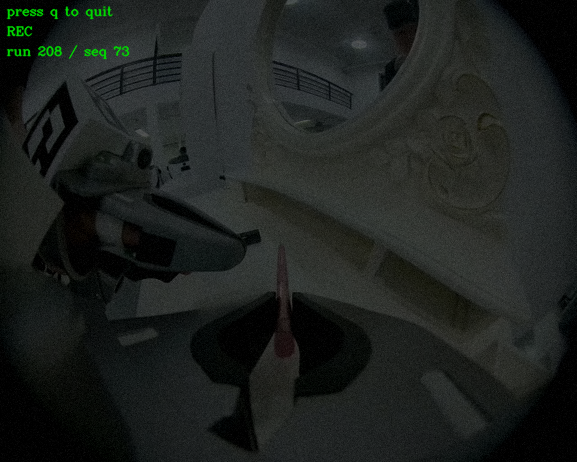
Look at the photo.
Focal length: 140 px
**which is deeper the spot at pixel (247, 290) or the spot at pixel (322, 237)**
My answer is the spot at pixel (322, 237).

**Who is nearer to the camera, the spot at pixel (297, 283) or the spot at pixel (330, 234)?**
The closer one is the spot at pixel (297, 283).

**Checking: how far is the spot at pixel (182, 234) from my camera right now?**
Somewhere near 66 millimetres.

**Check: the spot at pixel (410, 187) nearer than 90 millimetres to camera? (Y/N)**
N

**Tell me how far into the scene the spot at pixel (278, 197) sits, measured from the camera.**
About 456 millimetres from the camera.

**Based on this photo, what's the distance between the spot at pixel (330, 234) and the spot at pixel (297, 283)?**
Somewhere around 130 millimetres.

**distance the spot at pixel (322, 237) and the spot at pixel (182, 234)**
Close to 227 millimetres.

